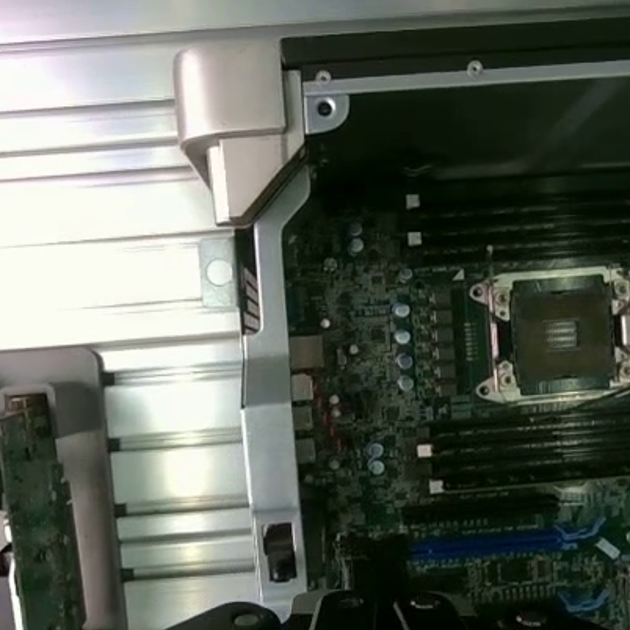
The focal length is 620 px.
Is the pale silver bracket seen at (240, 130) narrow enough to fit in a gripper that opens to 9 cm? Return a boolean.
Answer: True
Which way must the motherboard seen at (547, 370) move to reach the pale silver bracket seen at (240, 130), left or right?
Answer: Left.
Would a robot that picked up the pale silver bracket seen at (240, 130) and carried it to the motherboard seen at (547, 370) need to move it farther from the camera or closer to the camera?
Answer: Farther.
